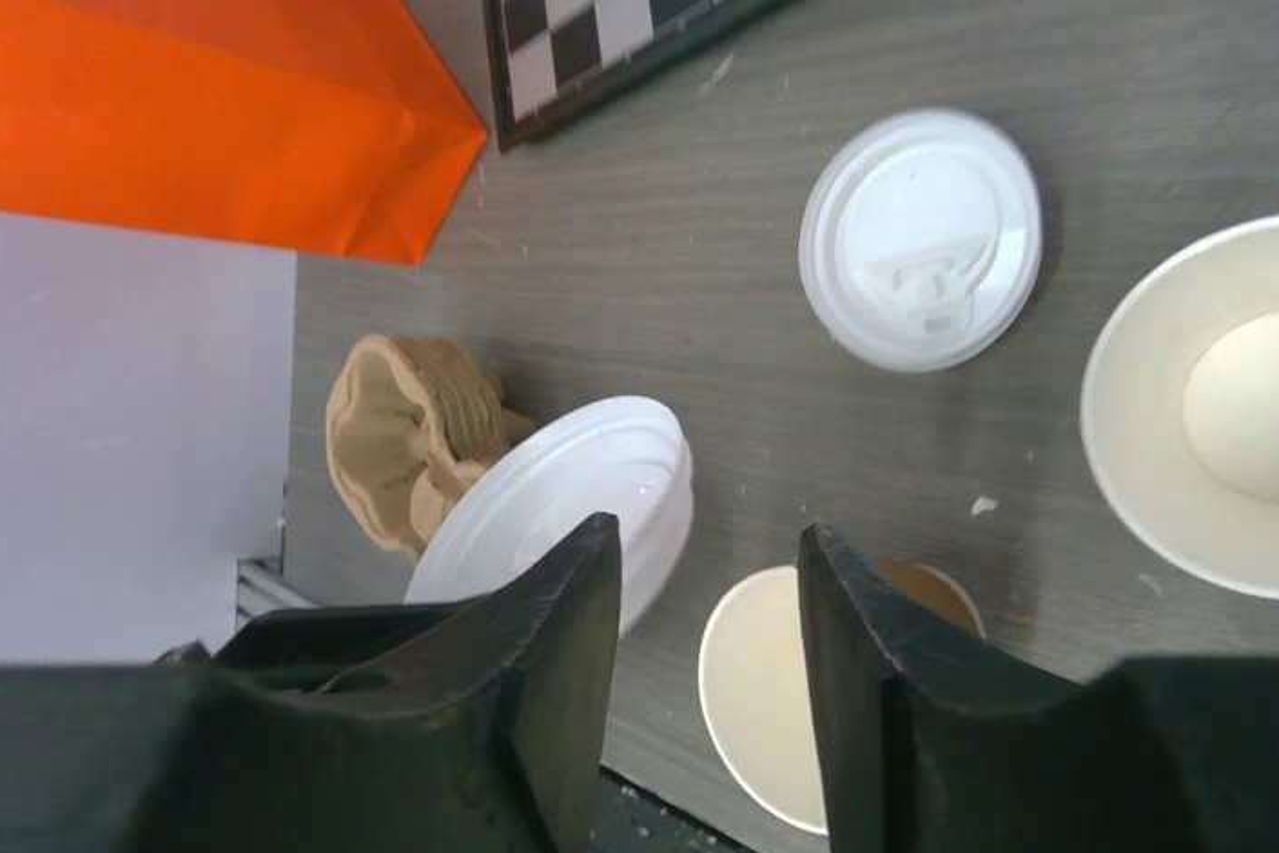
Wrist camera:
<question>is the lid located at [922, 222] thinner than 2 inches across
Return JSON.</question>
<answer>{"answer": false}</answer>
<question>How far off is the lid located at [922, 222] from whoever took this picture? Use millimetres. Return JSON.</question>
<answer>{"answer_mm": 297}</answer>
